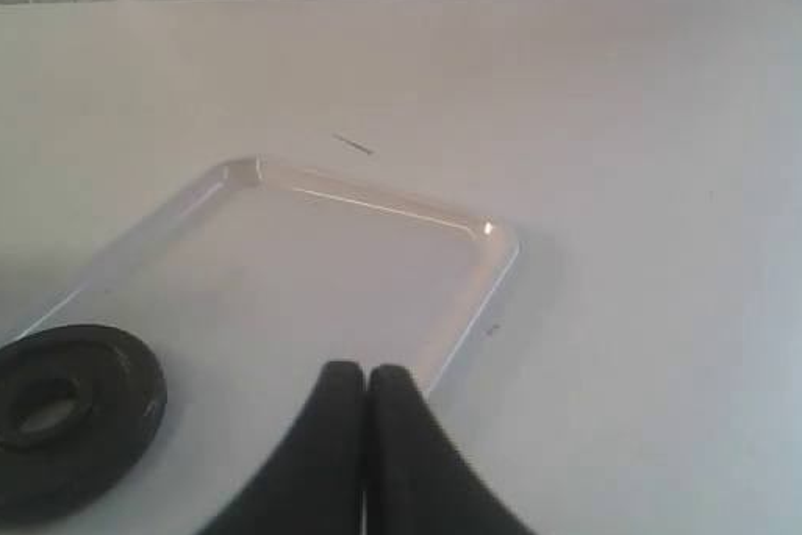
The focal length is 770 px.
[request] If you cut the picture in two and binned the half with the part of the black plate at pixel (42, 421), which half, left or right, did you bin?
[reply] left
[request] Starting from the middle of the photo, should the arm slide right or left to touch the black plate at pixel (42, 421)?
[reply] left
